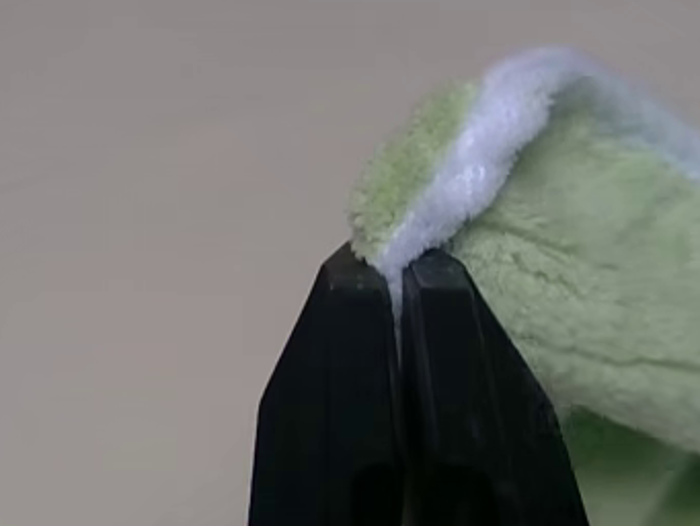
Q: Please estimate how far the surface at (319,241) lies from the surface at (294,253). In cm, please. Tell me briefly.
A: approx 1.1 cm
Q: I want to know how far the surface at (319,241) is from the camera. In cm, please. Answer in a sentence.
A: The camera is 32.7 cm from the surface at (319,241).
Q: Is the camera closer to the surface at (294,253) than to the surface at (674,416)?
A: no
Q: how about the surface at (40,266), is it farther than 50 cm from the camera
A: no
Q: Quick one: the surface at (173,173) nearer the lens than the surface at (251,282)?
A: no
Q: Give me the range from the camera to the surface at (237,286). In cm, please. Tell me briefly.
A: 32.1 cm from the camera.
